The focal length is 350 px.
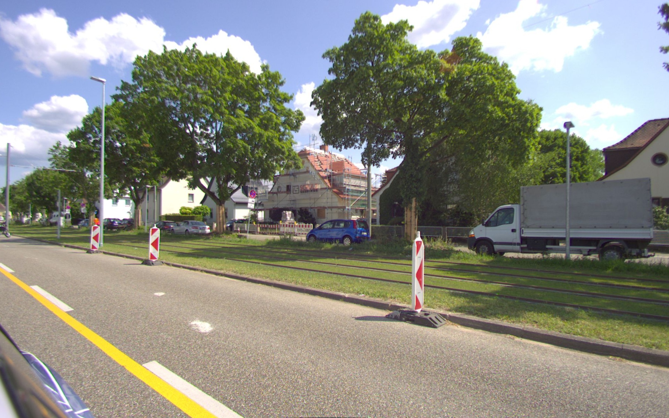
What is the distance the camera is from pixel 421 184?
16589 mm

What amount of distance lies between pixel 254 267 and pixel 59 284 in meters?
4.79

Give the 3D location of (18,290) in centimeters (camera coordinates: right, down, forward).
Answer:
(-615, 158, 687)

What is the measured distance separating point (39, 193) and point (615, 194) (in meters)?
82.0

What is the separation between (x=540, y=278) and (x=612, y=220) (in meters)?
4.88

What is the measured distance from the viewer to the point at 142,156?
36.9m

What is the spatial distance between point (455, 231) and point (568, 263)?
1428cm

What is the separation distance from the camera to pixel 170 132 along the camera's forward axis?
79.3 feet

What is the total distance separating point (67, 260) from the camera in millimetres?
12771

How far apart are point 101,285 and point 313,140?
110 feet

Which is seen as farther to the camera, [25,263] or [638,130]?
[638,130]

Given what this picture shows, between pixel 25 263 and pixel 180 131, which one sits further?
pixel 180 131

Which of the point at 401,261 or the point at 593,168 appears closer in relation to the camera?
the point at 401,261

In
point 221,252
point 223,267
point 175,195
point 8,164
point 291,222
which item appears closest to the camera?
point 223,267

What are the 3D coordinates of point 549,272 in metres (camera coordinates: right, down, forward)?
(6.24, 1.79, 9.84)

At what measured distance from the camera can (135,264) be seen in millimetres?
11558

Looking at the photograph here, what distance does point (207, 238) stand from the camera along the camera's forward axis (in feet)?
87.8

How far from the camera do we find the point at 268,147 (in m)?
27.1

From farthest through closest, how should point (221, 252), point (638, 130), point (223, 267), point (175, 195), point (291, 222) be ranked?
1. point (175, 195)
2. point (291, 222)
3. point (638, 130)
4. point (221, 252)
5. point (223, 267)

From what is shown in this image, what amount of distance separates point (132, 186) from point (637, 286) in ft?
150

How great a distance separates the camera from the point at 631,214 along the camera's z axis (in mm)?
11169

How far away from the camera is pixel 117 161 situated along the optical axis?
124 feet

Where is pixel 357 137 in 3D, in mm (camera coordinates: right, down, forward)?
(1608, -3852, 19627)
